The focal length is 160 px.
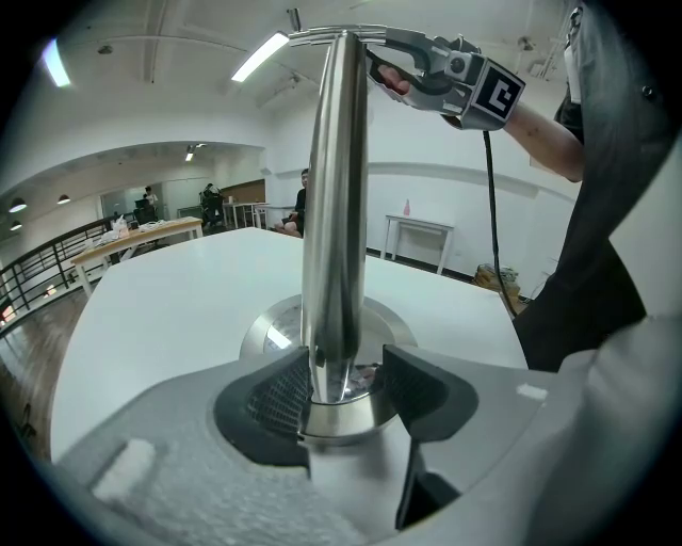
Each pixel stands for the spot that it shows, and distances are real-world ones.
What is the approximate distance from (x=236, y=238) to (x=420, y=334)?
0.617m

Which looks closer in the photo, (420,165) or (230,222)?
(420,165)

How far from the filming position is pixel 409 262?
2.425 metres

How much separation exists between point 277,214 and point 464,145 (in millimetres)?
3815

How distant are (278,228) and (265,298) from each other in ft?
7.080

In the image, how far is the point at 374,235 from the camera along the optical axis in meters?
2.655

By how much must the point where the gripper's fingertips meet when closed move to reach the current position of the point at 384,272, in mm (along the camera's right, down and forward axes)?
(75, -42, 214)

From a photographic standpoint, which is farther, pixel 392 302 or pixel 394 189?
pixel 394 189

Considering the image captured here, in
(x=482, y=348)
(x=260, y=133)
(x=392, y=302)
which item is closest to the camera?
(x=482, y=348)

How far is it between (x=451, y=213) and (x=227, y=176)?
6.865 meters

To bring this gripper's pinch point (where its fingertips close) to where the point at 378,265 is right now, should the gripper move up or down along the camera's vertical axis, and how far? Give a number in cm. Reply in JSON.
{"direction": "up", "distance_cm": 5.8}

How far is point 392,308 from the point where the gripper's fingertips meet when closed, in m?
0.129

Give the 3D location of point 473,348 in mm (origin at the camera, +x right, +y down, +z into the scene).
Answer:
(157, 99, 151)

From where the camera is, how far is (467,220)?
178.7 centimetres

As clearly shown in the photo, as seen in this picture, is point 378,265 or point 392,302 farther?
point 378,265

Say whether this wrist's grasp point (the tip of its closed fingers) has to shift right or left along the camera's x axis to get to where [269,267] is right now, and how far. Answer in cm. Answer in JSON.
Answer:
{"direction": "left", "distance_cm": 16.6}

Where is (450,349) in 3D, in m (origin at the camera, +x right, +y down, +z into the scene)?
(0.123, 0.095, 0.154)

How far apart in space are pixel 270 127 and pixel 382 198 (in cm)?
328.7

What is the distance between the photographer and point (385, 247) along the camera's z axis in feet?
6.742

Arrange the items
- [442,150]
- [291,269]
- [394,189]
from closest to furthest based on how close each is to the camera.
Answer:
1. [291,269]
2. [442,150]
3. [394,189]

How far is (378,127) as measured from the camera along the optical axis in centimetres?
190.0

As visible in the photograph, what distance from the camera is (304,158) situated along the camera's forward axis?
2.804m

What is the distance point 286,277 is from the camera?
0.942 feet

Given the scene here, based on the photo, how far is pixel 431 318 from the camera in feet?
0.665

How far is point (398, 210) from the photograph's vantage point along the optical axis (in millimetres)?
2293

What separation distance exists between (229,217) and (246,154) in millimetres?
2214

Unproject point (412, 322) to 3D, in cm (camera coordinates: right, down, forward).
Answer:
(9.1, 7.3, 19.6)
